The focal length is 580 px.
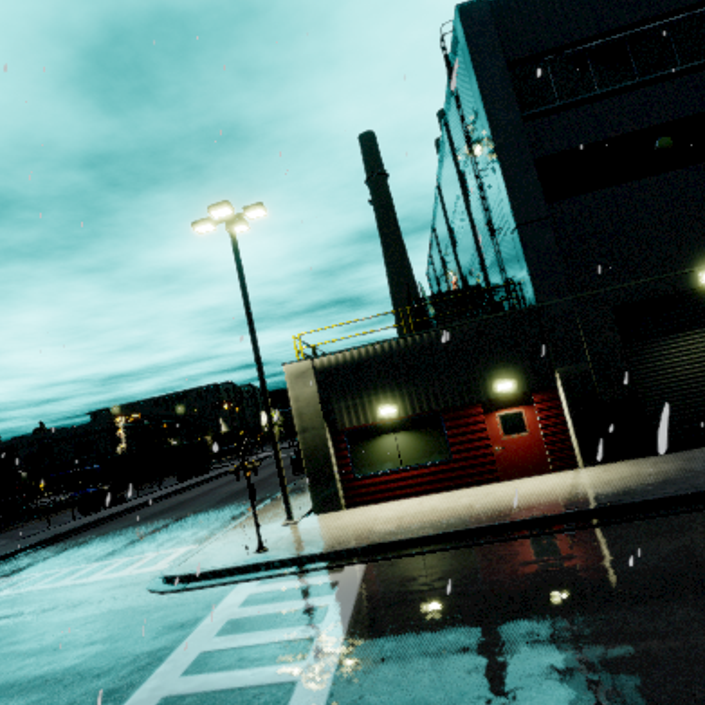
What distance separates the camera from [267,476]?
133ft

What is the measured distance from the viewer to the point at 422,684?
671 cm

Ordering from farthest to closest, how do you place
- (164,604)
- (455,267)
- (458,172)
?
(455,267) > (458,172) > (164,604)

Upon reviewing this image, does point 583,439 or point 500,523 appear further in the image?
point 583,439

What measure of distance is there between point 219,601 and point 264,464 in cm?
4703

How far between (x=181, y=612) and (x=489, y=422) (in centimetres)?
1078

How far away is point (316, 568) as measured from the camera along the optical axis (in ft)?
40.9

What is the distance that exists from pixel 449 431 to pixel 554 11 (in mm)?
13559

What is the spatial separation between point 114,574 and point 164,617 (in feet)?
20.4

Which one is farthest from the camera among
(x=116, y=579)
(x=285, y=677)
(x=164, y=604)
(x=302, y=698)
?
(x=116, y=579)

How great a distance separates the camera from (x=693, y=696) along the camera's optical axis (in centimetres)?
572

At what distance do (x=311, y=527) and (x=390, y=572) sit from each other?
5288 millimetres

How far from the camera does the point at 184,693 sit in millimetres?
7419

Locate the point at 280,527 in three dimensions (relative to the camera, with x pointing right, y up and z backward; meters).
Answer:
(-2.26, -5.31, -17.22)

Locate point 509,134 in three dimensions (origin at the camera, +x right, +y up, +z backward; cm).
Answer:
(471, 671, -1864)

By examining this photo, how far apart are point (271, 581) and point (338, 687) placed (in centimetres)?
565

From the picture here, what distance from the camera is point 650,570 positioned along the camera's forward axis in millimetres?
9166

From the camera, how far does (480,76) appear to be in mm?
18887

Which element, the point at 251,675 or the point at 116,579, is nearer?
the point at 251,675

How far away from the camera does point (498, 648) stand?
734 cm

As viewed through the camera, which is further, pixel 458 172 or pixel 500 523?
pixel 458 172

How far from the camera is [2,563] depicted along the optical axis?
22488 millimetres

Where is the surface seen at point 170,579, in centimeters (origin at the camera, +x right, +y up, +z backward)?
(-438, -544, -1325)
